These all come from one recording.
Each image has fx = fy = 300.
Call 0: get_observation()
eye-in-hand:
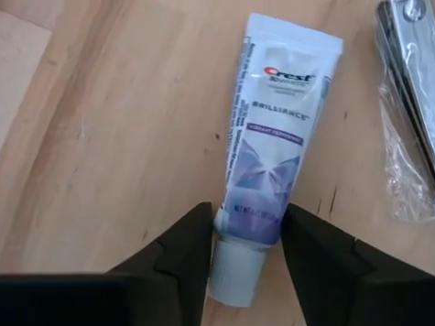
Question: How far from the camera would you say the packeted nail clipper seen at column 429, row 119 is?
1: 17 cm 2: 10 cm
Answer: 2

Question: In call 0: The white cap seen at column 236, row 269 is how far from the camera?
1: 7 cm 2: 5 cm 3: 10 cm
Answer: 3

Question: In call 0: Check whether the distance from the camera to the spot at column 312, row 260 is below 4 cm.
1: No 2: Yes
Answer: 1

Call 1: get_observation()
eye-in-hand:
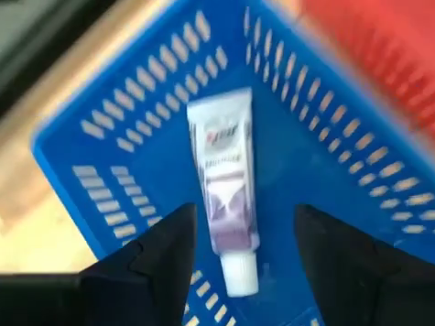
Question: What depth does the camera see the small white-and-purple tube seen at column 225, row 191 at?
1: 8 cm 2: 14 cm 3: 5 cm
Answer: 2

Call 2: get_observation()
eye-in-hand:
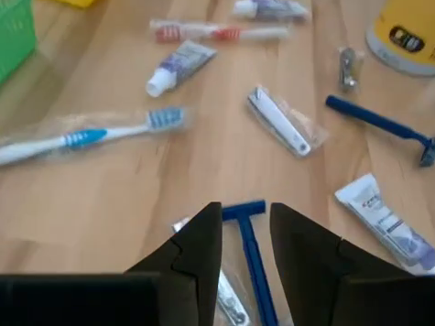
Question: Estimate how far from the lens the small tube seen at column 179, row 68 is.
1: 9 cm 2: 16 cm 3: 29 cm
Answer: 3

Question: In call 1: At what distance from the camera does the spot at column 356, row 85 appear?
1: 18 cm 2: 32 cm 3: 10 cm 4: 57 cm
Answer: 3

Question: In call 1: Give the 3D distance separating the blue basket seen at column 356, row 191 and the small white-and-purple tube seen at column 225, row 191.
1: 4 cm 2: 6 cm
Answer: 2

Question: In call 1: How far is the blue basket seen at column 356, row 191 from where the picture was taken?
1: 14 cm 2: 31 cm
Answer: 1

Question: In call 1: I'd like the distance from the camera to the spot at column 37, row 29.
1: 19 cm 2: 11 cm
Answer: 1

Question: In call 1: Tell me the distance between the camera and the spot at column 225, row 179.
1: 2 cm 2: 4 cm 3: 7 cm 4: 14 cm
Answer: 4

